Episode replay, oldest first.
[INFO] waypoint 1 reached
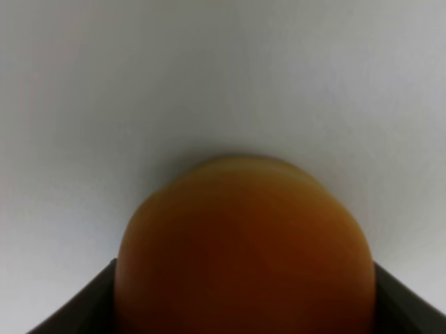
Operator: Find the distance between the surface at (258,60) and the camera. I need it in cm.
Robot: 11.5 centimeters
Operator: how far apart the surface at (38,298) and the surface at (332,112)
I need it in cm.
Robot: 12.6 centimeters
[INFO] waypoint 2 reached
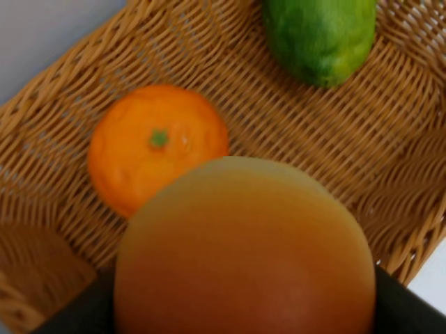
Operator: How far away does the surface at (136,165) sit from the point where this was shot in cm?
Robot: 22.7 centimeters
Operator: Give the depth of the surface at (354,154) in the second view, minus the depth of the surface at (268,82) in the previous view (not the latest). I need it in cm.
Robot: 15.3 centimeters
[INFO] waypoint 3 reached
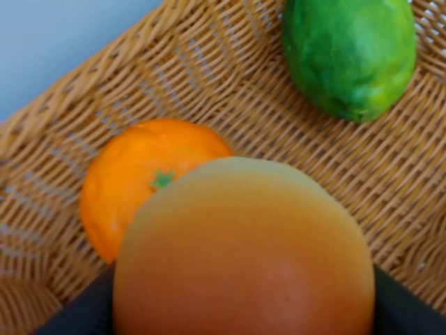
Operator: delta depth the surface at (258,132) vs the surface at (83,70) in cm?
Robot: 5.3 centimeters
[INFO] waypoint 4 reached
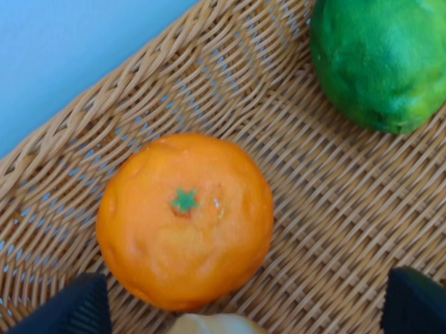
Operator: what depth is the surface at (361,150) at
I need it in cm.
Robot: 26.1 centimeters
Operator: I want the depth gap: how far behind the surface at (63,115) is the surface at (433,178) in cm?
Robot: 4.3 centimeters
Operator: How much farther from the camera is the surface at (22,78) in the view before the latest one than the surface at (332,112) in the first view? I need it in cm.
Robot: 13.3 centimeters
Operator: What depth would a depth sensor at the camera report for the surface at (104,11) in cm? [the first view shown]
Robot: 11.2 centimeters
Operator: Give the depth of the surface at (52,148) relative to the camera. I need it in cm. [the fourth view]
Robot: 21.1 centimeters
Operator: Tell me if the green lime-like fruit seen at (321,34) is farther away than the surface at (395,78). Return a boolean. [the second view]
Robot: false
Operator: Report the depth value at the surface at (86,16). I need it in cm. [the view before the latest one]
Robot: 25.5 centimeters
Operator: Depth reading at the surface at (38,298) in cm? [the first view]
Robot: 16.1 centimeters
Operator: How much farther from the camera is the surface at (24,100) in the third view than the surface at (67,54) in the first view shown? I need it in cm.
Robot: 14.2 centimeters
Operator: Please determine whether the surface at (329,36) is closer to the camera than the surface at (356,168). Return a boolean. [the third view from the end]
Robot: true
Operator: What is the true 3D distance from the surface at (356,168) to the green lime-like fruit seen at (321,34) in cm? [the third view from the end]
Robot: 9.2 centimeters
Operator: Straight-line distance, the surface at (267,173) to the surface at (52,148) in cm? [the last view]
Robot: 11.5 centimeters
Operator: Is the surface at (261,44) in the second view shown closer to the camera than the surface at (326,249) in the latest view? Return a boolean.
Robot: false
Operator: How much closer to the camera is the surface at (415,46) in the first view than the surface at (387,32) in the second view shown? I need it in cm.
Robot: 16.8 centimeters
